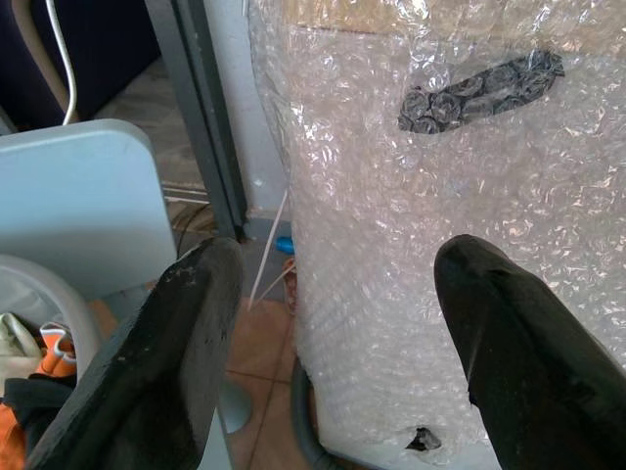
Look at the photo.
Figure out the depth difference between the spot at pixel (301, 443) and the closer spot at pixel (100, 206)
About 40 cm
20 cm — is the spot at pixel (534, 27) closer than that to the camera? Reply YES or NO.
YES
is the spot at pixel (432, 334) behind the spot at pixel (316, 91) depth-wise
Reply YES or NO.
YES
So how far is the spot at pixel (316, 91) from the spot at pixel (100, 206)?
About 30 cm
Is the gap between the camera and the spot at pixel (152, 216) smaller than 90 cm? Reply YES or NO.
YES
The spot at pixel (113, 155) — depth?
About 36 cm
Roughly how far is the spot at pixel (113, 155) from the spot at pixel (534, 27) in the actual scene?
About 34 cm
